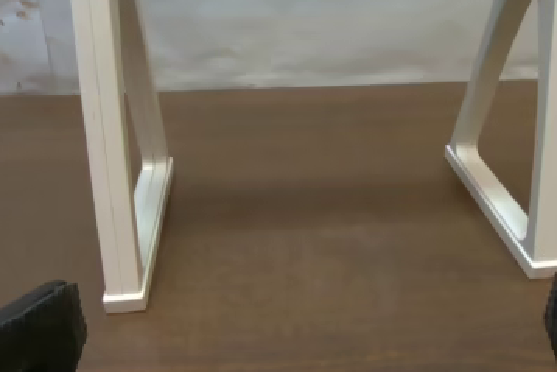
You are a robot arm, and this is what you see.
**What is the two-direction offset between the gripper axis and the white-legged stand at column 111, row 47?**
0.120 meters to the left, 0.021 meters down

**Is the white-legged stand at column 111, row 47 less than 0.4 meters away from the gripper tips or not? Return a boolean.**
true

